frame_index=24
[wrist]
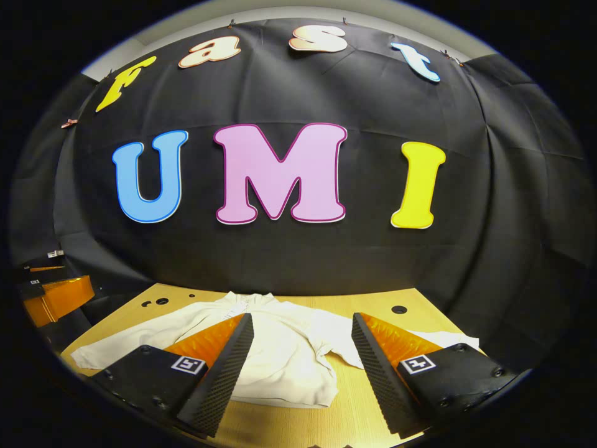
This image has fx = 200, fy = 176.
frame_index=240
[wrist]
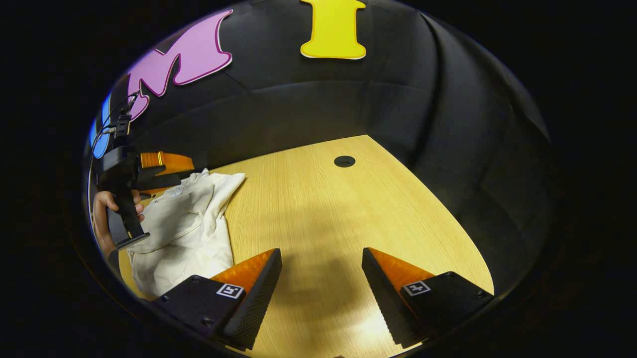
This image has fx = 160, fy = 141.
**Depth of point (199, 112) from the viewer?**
280 mm

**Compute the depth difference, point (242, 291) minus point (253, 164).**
-381 mm

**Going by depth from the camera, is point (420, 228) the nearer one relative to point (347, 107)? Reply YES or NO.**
YES

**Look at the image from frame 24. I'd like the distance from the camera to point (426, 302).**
521 mm

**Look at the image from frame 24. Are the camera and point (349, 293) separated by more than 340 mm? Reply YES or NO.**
YES

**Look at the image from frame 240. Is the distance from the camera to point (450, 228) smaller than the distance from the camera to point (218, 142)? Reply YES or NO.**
YES

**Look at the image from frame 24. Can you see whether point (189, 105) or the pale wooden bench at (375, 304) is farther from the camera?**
The pale wooden bench at (375, 304)

